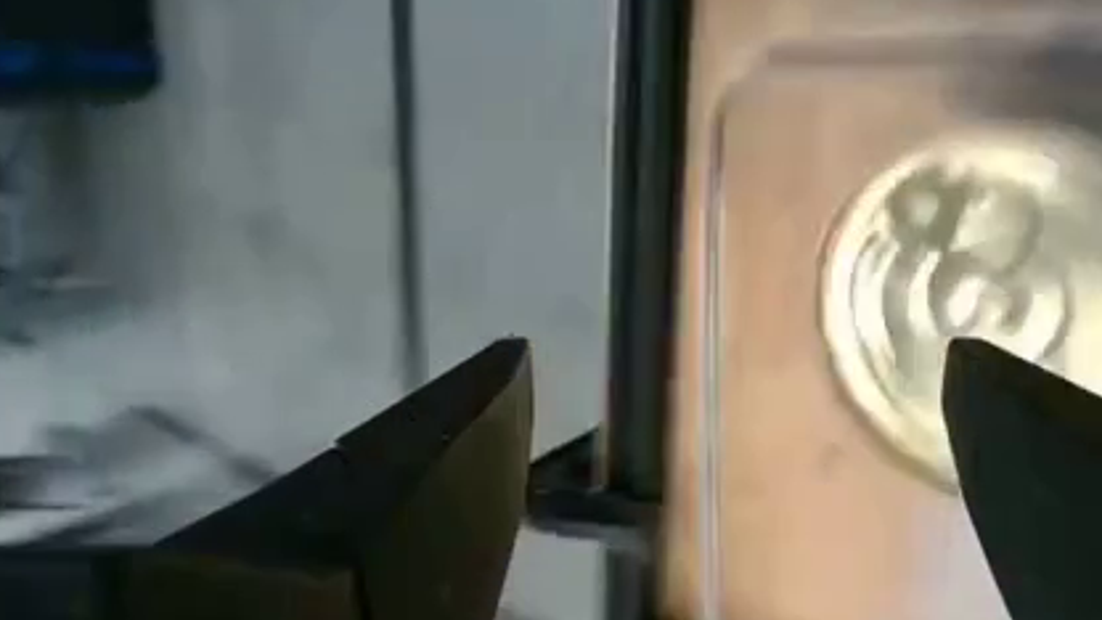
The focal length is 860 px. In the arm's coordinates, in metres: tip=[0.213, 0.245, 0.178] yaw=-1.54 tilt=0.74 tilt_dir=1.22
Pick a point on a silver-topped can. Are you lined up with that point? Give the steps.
Silver-topped can: pixel (1013, 298)
Where the gripper would land, going straight down: (1066, 252)
Gap right in the picture ≈ -0.012 m
Gap up in the picture ≈ -0.014 m
Picture right, in the arm's axes = (cos(yaw), sin(yaw)) = (cos(-1.54), sin(-1.54)) = (0.031, -1.000)
Picture up, in the arm's axes = (-sin(yaw), cos(yaw)) = (1.000, 0.031)
Move = gap right * picture right + gap up * picture up = -0.012 * (0.031, -1.000) + (-0.014) * (1.000, 0.031) = (-0.014, 0.012) m
Goal = tip + move = (0.213, 0.245) + (-0.014, 0.012) = (0.199, 0.257) m
Length of the move = sqrt((-0.014)^2 + 0.012^2) = 0.018 m
Lined up (within 0.02 m)? 0.018 < 0.02, so yes
